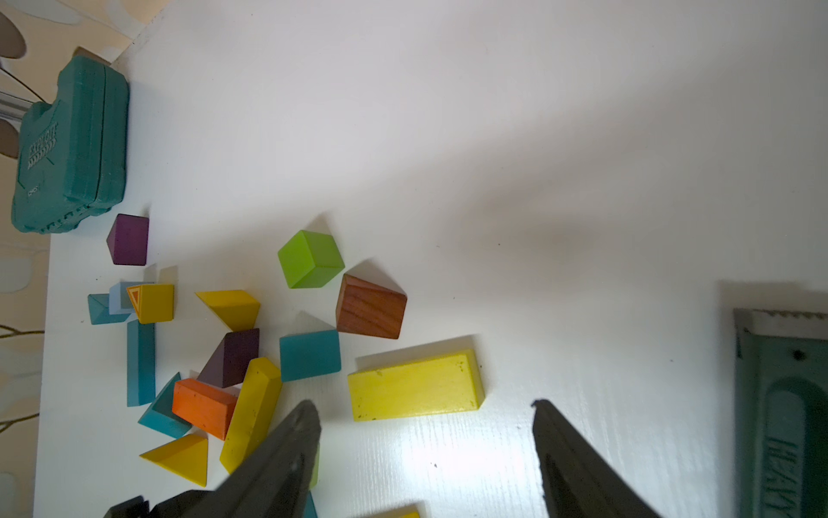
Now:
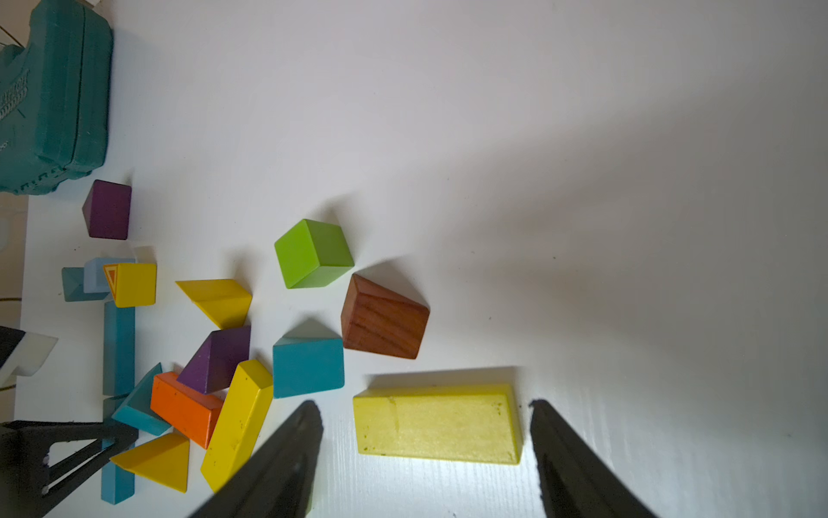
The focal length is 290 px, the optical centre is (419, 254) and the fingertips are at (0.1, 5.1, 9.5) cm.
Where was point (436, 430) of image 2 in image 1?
[415, 391]
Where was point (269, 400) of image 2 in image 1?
[279, 386]
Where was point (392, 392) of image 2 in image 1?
[379, 367]
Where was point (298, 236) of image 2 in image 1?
[297, 244]
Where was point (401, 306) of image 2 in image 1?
[383, 295]
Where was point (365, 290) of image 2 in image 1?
[352, 283]
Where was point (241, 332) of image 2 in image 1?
[251, 333]
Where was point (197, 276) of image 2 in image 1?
[212, 288]
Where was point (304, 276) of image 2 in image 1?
[303, 277]
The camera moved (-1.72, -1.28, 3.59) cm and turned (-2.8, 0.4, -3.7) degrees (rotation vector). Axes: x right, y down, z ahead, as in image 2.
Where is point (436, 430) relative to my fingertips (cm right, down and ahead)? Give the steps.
Same point in image 1: (415, 391)
Lens distortion: small
With the camera's turn undone = (415, 391) rotated by (2.8, -0.4, 3.7) degrees = (405, 373)
Disparity in y = 373 - 430 = -57 px
Pixels from centre = 373 - 254 = 119 px
Depth = (focal length · move down - pixels from centre · move ahead) / disparity = (290 · (-1.28) - 119 · 3.59) / (-57) = (-371.2 - 427.21) / (-57) = -798.41 / (-57) = 14.0 cm
Right of the camera ≈ 0.8 cm
Down from the camera ≈ 7.9 cm
Offset = (right, down, depth) - fingertips = (0.8, 7.9, 14.0) - (0.1, 5.1, 9.5) = (0.7, 2.8, 4.5) cm
Would the fingertips close on that exact spot? no
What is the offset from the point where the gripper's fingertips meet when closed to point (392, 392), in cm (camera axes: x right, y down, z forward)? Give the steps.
Same point in image 1: (379, 367)
Lens distortion: small
With the camera's turn undone = (379, 367) rotated by (2.8, -0.4, 3.7) degrees = (371, 348)
Disparity in y = 348 - 392 = -44 px
Pixels from centre = 348 - 254 = 94 px
Depth = (focal length · move down - pixels from centre · move ahead) / disparity = (290 · (-1.28) - 94 · 3.59) / (-44) = (-371.2 - 337.46) / (-44) = -708.66 / (-44) = 16.1 cm
Right of the camera ≈ -1.5 cm
Down from the camera ≈ 7.1 cm
Offset = (right, down, depth) - fingertips = (-1.5, 7.1, 16.1) - (0.1, 5.1, 9.5) = (-1.6, 2.0, 6.6) cm
Would the fingertips close on that exact spot? no
